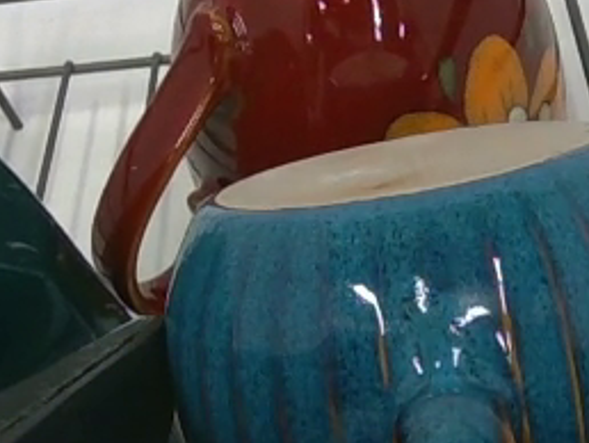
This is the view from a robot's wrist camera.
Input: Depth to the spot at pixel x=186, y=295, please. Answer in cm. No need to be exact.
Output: 13 centimeters
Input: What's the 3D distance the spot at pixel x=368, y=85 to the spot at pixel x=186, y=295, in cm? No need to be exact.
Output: 9 centimeters
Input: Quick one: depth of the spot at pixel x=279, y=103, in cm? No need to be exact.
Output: 21 centimeters
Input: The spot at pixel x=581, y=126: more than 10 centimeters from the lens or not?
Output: Yes
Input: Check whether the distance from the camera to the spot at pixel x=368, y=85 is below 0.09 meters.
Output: No
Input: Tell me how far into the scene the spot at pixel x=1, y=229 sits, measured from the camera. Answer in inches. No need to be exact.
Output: 6 inches
